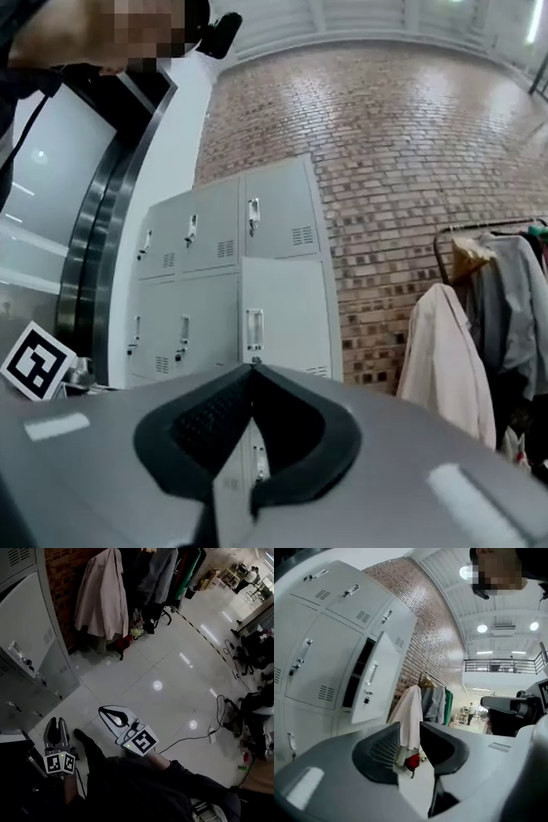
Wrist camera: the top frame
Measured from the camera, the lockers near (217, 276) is 67.1 cm away.
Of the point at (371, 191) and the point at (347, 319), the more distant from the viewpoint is the point at (371, 191).
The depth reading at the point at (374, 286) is 94.0 cm.
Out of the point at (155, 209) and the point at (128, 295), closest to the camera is the point at (128, 295).
